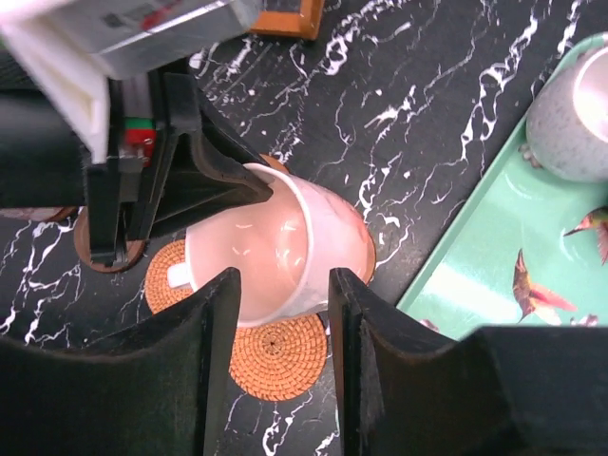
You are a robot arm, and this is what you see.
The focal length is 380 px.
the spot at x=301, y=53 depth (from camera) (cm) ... 40.0
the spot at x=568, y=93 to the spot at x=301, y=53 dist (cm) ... 25.2
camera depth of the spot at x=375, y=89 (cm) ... 38.1
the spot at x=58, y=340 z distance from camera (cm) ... 42.0
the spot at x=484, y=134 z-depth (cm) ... 35.7
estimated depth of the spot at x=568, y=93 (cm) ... 26.9
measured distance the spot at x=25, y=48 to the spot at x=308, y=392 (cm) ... 35.0
